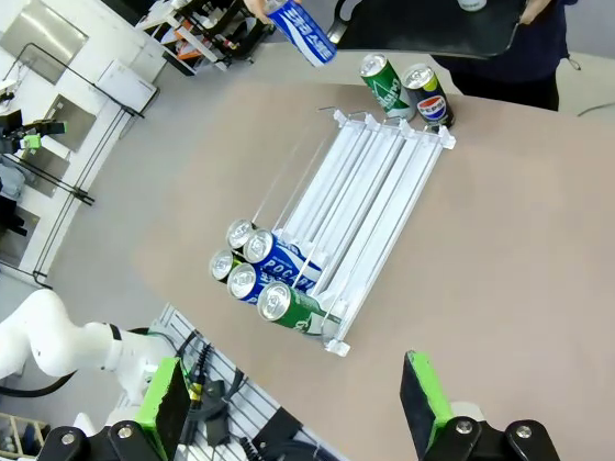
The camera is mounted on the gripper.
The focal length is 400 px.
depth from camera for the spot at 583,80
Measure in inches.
54.0in.

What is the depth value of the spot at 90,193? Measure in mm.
3890mm.

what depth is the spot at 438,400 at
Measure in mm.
103mm.

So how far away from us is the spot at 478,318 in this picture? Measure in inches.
18.9in.

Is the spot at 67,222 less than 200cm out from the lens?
No.

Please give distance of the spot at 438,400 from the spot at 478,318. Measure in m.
0.423m.

